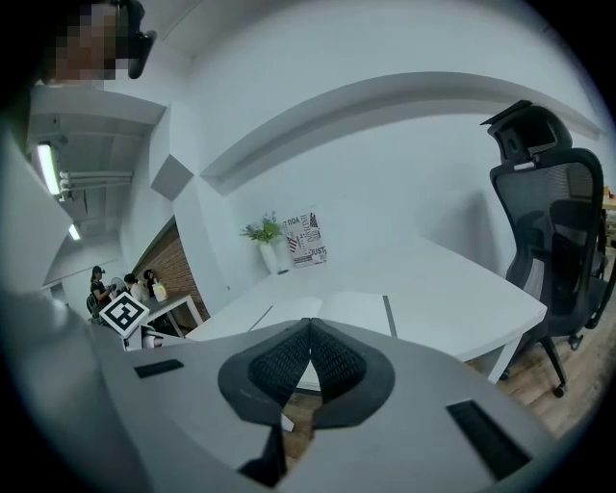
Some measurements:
Operator: depth of the point at (294, 317)
Robot: Roughly 30.8 centimetres.
Operator: depth of the point at (243, 168)
Robot: Roughly 79.0 centimetres.
Operator: depth of the point at (294, 294)
Robot: Roughly 45.5 centimetres.
Operator: depth of the point at (396, 275)
Robot: Roughly 36.0 centimetres.
Operator: depth of the point at (405, 188)
Robot: Roughly 56.3 centimetres.
Operator: depth of the point at (318, 298)
Robot: Roughly 37.3 centimetres.
Operator: The point at (351, 272): more than 90 centimetres from the lens or not?
Robot: Nope.
